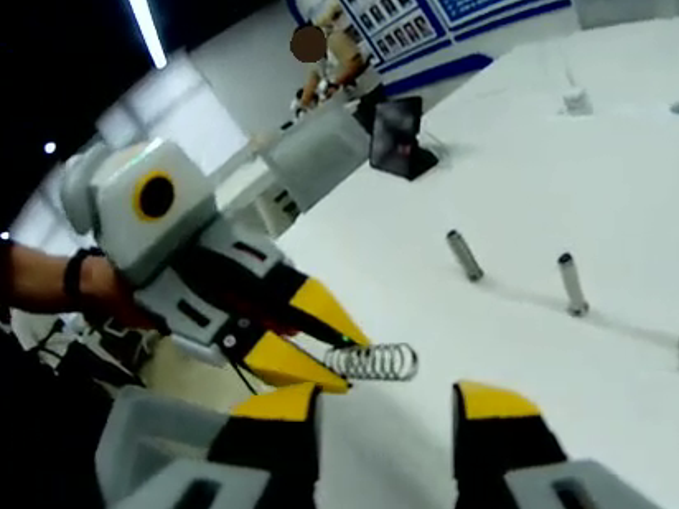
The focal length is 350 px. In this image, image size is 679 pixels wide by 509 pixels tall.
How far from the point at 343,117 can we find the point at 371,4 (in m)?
2.204

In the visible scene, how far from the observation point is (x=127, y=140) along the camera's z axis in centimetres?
374.5

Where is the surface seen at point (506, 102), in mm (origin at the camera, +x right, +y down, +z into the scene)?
(334, -307, 593)

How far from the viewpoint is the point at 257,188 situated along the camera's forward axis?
2.018 m

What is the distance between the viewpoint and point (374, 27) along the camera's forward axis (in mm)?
3013

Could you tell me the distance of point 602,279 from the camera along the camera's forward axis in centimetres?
21.4

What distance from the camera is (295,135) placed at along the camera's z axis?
147.8cm

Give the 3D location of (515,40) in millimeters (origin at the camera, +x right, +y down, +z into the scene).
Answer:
(1253, -1575, 1946)

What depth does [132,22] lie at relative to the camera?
2.625m

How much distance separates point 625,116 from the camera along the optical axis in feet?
1.050

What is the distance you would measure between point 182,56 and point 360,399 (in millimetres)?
4862

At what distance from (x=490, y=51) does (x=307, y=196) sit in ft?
6.756

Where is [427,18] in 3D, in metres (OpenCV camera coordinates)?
(0.708, -2.041, 2.426)

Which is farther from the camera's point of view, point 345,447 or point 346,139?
point 346,139

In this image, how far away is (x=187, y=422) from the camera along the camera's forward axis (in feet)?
0.938

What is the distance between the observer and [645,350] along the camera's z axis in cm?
15.3

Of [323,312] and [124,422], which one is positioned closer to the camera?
[323,312]

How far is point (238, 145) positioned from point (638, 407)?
4.635m

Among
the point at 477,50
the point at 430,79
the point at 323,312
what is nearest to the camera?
the point at 323,312

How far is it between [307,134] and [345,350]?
1453mm

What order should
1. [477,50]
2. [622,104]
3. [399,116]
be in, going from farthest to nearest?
1. [477,50]
2. [399,116]
3. [622,104]

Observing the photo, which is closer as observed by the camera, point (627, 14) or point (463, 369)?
point (463, 369)

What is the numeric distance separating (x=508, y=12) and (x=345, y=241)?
2.377m
